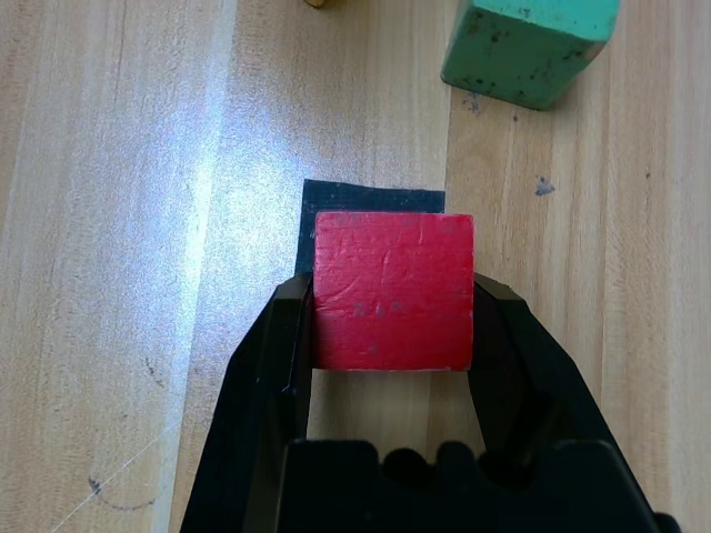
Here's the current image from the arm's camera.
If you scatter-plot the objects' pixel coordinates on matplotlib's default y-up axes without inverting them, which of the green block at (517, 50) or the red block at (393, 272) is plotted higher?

the red block

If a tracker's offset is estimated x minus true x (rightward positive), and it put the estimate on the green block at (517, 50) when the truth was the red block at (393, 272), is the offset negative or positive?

positive

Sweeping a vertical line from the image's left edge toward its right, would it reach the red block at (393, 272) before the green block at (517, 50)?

yes

